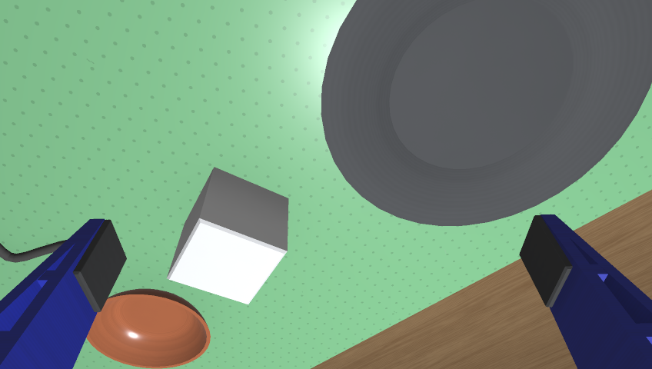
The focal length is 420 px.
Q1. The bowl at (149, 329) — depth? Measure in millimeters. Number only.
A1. 360

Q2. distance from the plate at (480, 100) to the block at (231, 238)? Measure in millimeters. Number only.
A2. 167

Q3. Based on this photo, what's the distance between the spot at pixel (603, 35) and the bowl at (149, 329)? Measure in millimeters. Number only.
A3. 386

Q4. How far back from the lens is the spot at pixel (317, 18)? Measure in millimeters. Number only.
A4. 223

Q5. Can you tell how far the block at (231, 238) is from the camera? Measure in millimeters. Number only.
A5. 238

